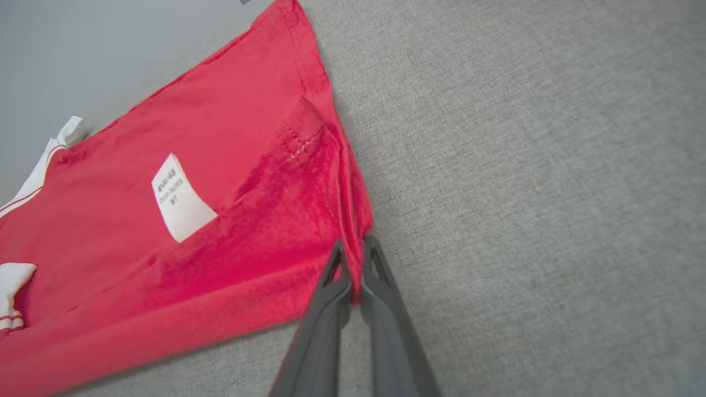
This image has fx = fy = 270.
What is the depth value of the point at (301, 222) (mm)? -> 125 mm
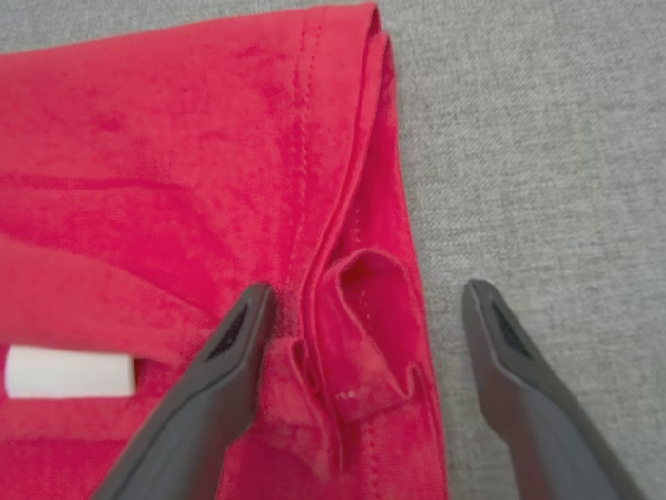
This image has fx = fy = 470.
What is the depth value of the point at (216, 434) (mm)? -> 75 mm
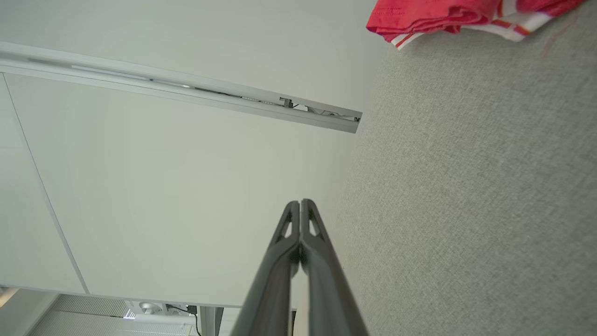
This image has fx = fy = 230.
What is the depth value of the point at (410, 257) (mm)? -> 212 mm
